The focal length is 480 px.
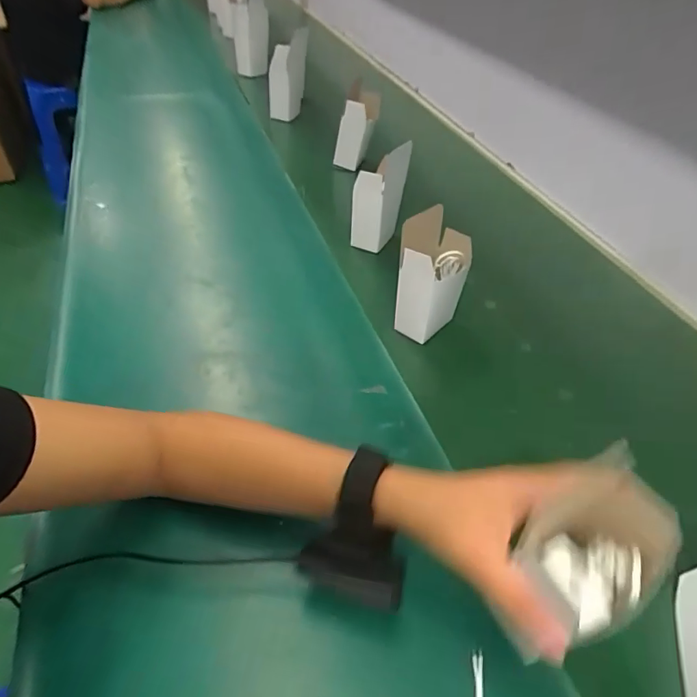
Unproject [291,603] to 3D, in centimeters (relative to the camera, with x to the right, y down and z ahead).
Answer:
(-4.2, 18.7, 34.9)

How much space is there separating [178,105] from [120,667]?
4.039ft

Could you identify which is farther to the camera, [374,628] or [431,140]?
[431,140]

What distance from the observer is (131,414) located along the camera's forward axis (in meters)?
0.349

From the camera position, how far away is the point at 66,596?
1.110 feet

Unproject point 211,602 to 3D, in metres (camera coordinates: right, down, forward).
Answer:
(-0.099, 0.185, 0.346)

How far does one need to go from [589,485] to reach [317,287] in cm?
83.3

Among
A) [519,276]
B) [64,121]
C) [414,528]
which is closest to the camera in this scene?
[414,528]

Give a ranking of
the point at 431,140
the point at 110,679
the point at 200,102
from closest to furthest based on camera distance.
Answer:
1. the point at 110,679
2. the point at 431,140
3. the point at 200,102

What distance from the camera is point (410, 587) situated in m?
0.352

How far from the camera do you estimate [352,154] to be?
85.0 cm

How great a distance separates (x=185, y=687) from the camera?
0.316m

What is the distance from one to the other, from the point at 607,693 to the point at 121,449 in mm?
402

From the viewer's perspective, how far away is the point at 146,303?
119.8 cm

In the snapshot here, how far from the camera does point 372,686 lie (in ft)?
1.055

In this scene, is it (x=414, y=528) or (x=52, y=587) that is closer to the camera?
(x=414, y=528)

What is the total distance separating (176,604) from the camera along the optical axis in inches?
13.48

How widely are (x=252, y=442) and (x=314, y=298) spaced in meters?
0.710

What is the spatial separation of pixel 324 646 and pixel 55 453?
224mm

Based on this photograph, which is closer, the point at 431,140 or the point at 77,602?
the point at 77,602

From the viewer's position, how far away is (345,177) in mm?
909

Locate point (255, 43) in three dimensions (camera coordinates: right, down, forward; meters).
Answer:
(-0.281, -0.925, 1.443)

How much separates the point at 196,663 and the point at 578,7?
4.736 feet
